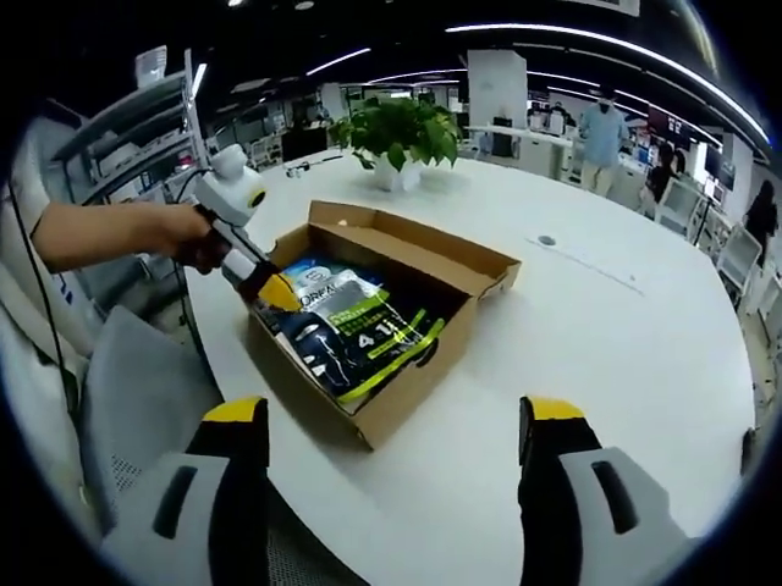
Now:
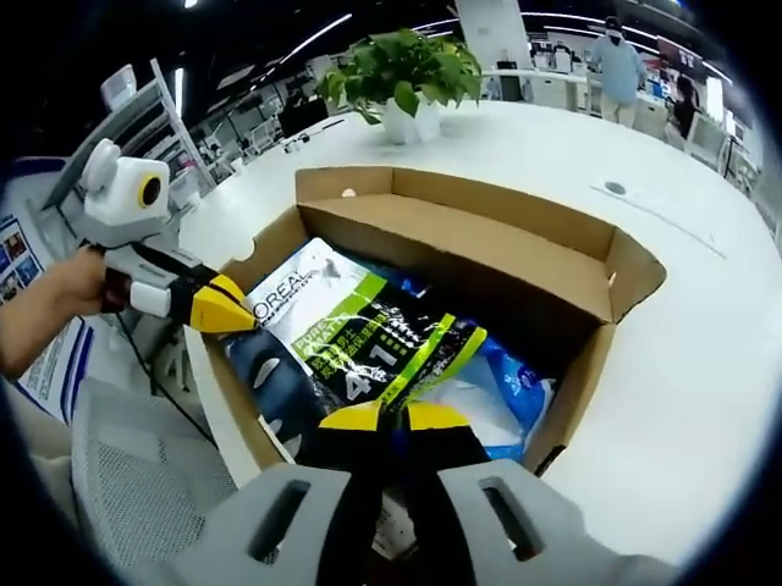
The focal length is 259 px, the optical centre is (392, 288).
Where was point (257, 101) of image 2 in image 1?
[262, 114]
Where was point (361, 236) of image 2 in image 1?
[350, 249]
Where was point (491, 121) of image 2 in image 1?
[462, 179]
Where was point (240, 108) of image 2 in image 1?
[245, 117]
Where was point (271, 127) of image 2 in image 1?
[271, 144]
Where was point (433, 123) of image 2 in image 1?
[414, 177]
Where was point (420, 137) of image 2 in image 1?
[403, 186]
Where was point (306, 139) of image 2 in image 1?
[306, 168]
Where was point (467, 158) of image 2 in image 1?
[434, 209]
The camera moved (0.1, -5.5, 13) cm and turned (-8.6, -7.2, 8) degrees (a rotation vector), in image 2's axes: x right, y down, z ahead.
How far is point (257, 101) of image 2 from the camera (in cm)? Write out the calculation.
Match in image 1: (262, 114)
Lens distortion: too large to triangulate
Depth by eye ~ 417.2 cm
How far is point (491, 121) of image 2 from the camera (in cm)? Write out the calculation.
Match in image 1: (462, 179)
Lens distortion: too large to triangulate
Depth by eye ~ 56.3 cm
